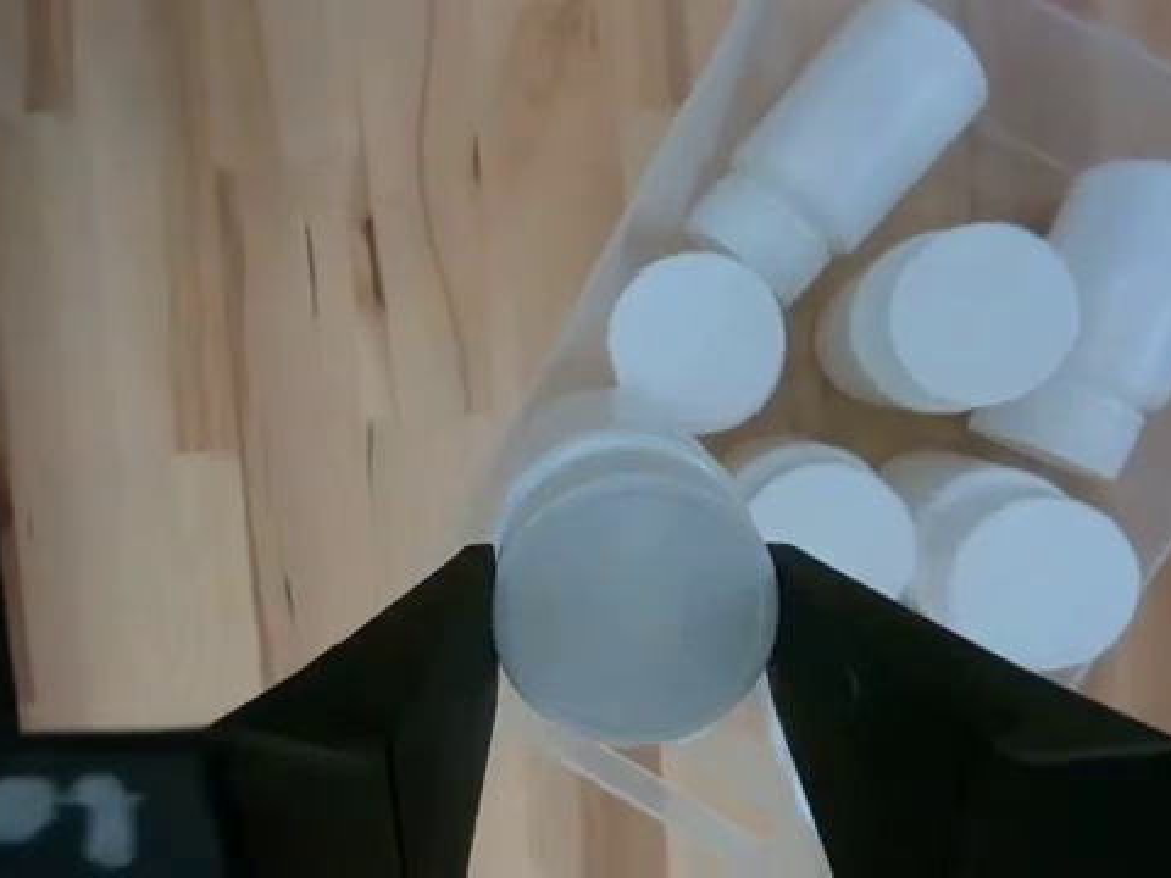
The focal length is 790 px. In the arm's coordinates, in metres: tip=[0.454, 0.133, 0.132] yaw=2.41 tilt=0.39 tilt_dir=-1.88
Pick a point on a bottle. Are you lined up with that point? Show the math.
Bottle: at (633, 598)
Going straight down, the gripper lands at: (640, 585)
Offset right in the image ≈ 0.000 m
Offset up in the image ≈ 0.000 m
Image right, in the arm's axes = (cos(yaw), sin(yaw)) = (cos(2.41), sin(2.41)) = (-0.744, 0.668)
Image up, in the arm's axes = (-sin(yaw), cos(yaw)) = (-0.668, -0.744)
Move = offset right × image right + offset up × image up = 0.000 × (-0.744, 0.668) + 0.000 × (-0.668, -0.744) = (0.000, 0.000) m
Goal = tip + move = (0.454, 0.133) + (0.000, 0.000) = (0.454, 0.133) m
Distance to move = √(0.000² + 0.000²) = 0.000 m
Lined up (within 0.02 m)? 0.000 < 0.02, so yes
